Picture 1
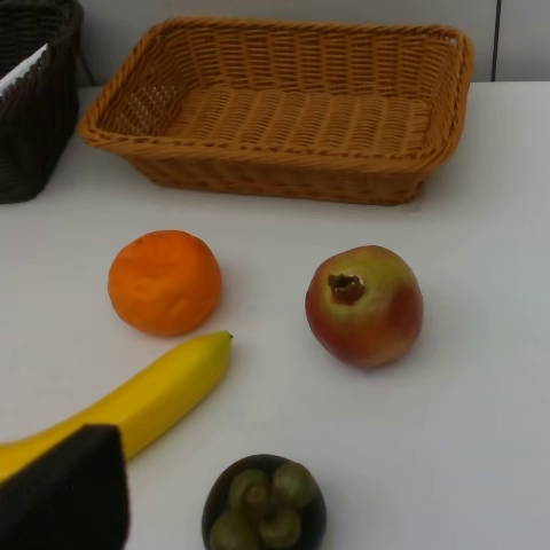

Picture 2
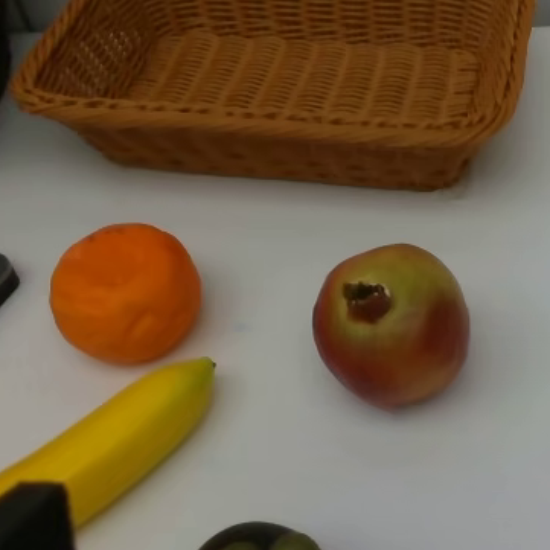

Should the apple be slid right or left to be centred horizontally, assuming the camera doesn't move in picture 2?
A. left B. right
A

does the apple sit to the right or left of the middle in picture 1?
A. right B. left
A

